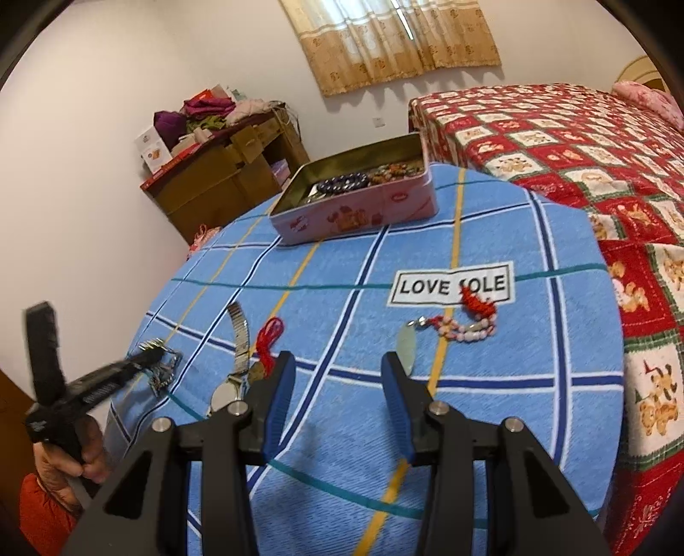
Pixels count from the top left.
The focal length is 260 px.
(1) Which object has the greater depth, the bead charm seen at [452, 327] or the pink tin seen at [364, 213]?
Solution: The pink tin
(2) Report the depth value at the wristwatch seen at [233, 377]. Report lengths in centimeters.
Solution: About 20.0 cm
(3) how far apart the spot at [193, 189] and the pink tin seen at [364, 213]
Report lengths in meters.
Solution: About 1.209 m
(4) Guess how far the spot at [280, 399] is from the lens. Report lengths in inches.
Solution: About 3.4 in
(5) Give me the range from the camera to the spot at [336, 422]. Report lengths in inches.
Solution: About 5.7 in
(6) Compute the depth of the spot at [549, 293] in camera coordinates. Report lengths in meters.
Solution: About 0.127 m
